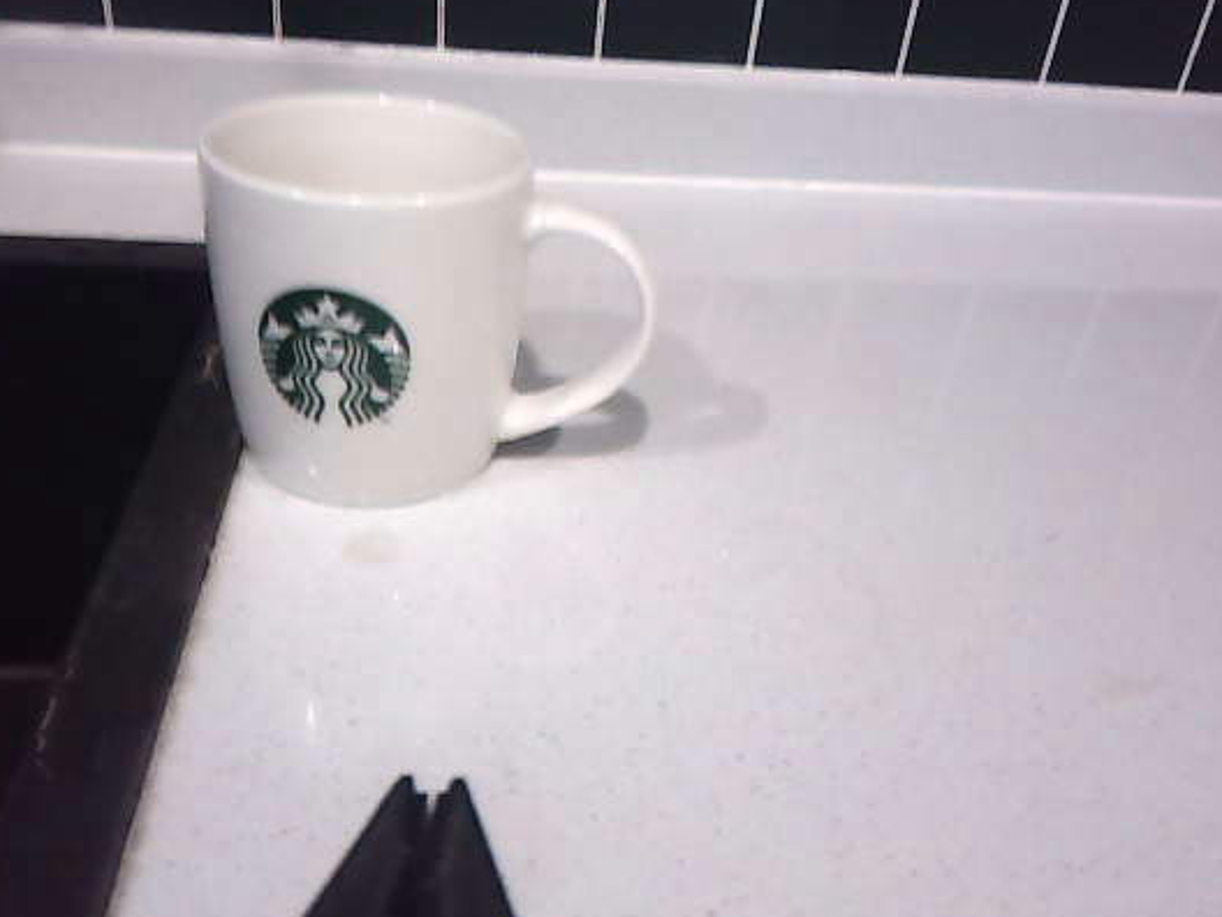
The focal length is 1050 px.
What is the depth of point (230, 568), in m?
0.268
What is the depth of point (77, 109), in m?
0.504
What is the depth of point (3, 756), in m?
0.446
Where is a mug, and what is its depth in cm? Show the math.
Location: (371, 297)
Opposite edges: (220, 323), (634, 247)
Size in the image = sqrt((634 - 220)^2 + (323 - 247)^2) = 421 px
Actual size ≈ 11.1 cm
Distance = focal length * actual size / size in the image = 1050 * 11.1 / 421 = 27.7 cm
